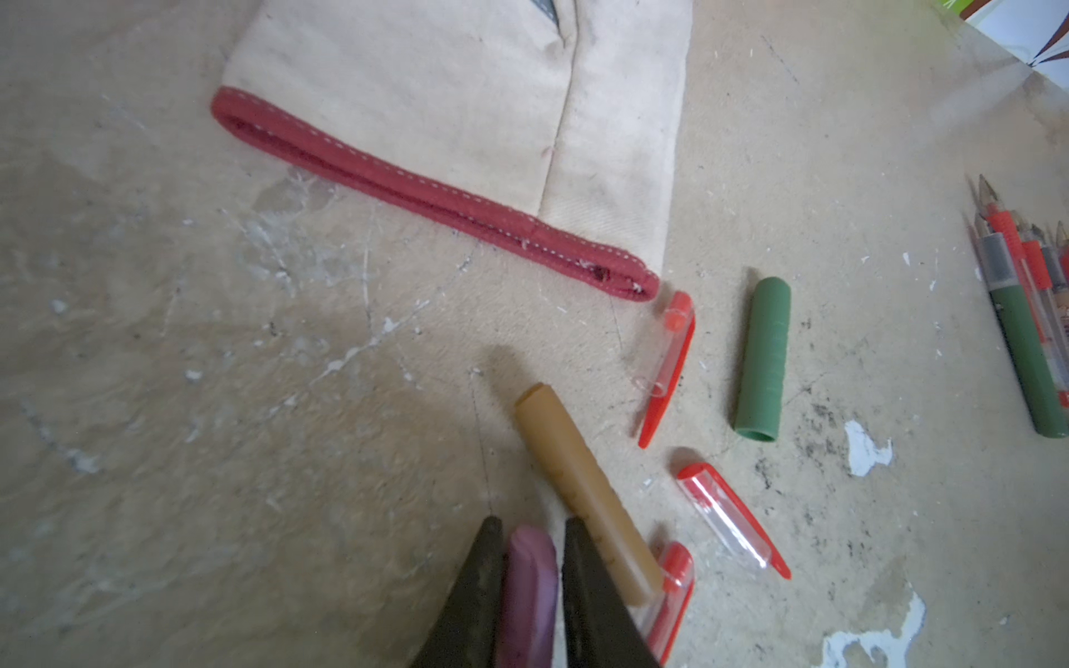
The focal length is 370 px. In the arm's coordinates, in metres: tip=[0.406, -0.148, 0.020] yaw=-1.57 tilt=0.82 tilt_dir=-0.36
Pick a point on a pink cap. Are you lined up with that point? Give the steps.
Pink cap: pixel (530, 591)
Going straight down, the gripper lands at: (532, 542)
Offset right in the picture ≈ -0.005 m
Offset up in the picture ≈ -0.007 m
Picture right, in the arm's axes = (cos(yaw), sin(yaw)) = (cos(-1.57), sin(-1.57)) = (0.001, -1.000)
Picture up, in the arm's axes = (-sin(yaw), cos(yaw)) = (1.000, 0.001)
Move = offset right * picture right + offset up * picture up = -0.005 * (0.001, -1.000) + (-0.007) * (1.000, 0.001) = (-0.007, 0.005) m
New position = tip + move = (0.406, -0.148) + (-0.007, 0.005) = (0.399, -0.143) m
Distance to move = sqrt((-0.007)^2 + 0.005^2) = 0.009 m
Lined up (within 0.02 m)? 0.009 < 0.02, so yes
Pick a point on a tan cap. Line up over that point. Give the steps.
Tan cap: pixel (583, 491)
Going straight down, the gripper lands at: (532, 542)
Offset right in the picture ≈ 0.011 m
Offset up in the picture ≈ 0.011 m
Picture right, in the arm's axes = (cos(yaw), sin(yaw)) = (cos(-1.57), sin(-1.57)) = (0.001, -1.000)
Picture up, in the arm's axes = (-sin(yaw), cos(yaw)) = (1.000, 0.001)
Move = offset right * picture right + offset up * picture up = 0.011 * (0.001, -1.000) + 0.011 * (1.000, 0.001) = (0.011, -0.011) m
New position = tip + move = (0.406, -0.148) + (0.011, -0.011) = (0.417, -0.159) m
Distance to move = sqrt(0.011^2 + (-0.011)^2) = 0.016 m
Lined up to begin with (within 0.02 m)? 0.016 < 0.02, so yes
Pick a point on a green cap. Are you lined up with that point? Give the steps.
Green cap: pixel (764, 357)
Going straight down, the gripper lands at: (532, 542)
Offset right in the picture ≈ 0.086 m
Offset up in the picture ≈ 0.050 m
Picture right, in the arm's axes = (cos(yaw), sin(yaw)) = (cos(-1.57), sin(-1.57)) = (0.001, -1.000)
Picture up, in the arm's axes = (-sin(yaw), cos(yaw)) = (1.000, 0.001)
Move = offset right * picture right + offset up * picture up = 0.086 * (0.001, -1.000) + 0.050 * (1.000, 0.001) = (0.050, -0.086) m
New position = tip + move = (0.406, -0.148) + (0.050, -0.086) = (0.456, -0.234) m
Distance to move = sqrt(0.050^2 + (-0.086)^2) = 0.099 m
Lined up (within 0.02 m)? 0.099 >= 0.02, so no
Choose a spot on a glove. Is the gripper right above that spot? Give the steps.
Glove: pixel (463, 115)
Going straight down, the gripper lands at: (532, 542)
Offset right in the picture ≈ -0.024 m
Offset up in the picture ≈ 0.111 m
Picture right, in the arm's axes = (cos(yaw), sin(yaw)) = (cos(-1.57), sin(-1.57)) = (0.001, -1.000)
Picture up, in the arm's axes = (-sin(yaw), cos(yaw)) = (1.000, 0.001)
Move = offset right * picture right + offset up * picture up = -0.024 * (0.001, -1.000) + 0.111 * (1.000, 0.001) = (0.111, 0.024) m
New position = tip + move = (0.406, -0.148) + (0.111, 0.024) = (0.517, -0.124) m
Distance to move = sqrt(0.111^2 + 0.024^2) = 0.114 m
Lined up (within 0.02 m)? 0.114 >= 0.02, so no
